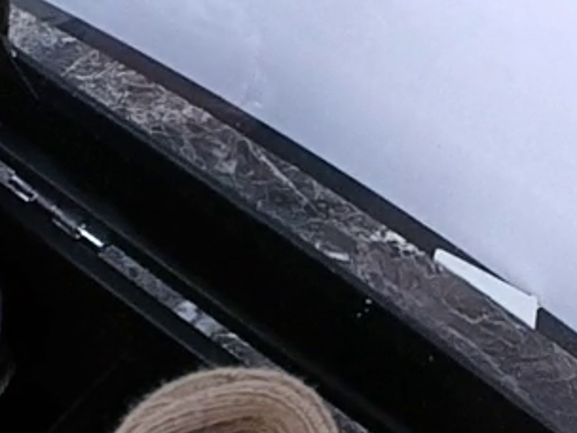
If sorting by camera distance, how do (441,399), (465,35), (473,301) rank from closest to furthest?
(441,399) → (465,35) → (473,301)

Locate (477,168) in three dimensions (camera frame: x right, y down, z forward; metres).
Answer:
(0.087, -0.023, 0.290)

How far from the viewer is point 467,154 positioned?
288 millimetres

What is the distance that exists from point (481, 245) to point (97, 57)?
210 mm

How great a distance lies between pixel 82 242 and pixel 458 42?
0.588 ft

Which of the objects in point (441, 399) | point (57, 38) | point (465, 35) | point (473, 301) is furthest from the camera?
point (57, 38)

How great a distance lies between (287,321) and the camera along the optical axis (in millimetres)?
141

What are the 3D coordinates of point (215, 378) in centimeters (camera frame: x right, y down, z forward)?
(-0.8, 1.9, 7.4)

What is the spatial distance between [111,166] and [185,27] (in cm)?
18.6

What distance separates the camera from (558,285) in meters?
0.305

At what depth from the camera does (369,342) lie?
0.453 feet

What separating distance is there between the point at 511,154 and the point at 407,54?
63 millimetres

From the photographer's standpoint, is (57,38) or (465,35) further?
(57,38)

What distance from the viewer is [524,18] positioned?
9.22 inches

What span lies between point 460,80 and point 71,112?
6.87 inches

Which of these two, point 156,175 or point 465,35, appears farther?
point 465,35

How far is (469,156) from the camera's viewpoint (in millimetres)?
289

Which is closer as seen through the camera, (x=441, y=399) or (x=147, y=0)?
(x=441, y=399)

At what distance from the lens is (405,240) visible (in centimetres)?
28.8

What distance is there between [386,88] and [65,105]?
171 mm

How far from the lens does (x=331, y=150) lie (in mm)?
322

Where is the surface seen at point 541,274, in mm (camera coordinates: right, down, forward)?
(126, 27, 307)

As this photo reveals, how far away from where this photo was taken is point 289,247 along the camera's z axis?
0.462ft
